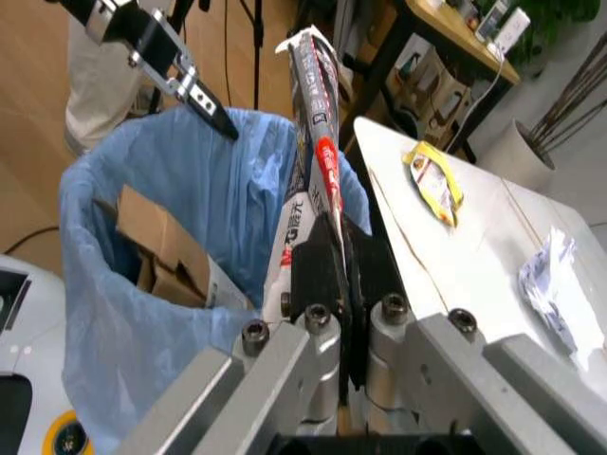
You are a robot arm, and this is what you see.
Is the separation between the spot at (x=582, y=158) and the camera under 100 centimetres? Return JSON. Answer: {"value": false}
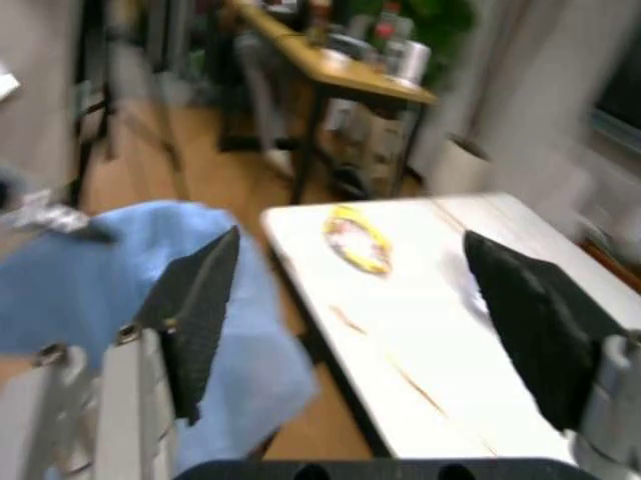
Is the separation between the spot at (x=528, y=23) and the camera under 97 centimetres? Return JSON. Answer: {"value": false}
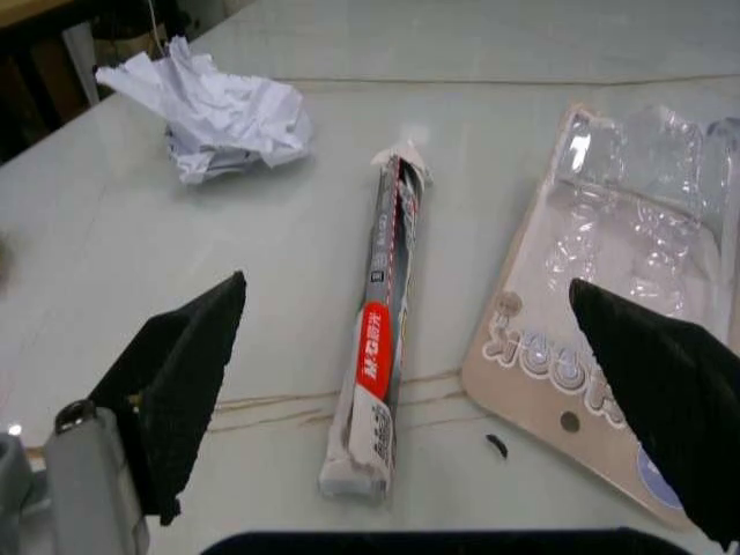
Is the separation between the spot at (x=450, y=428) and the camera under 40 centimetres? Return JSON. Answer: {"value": true}
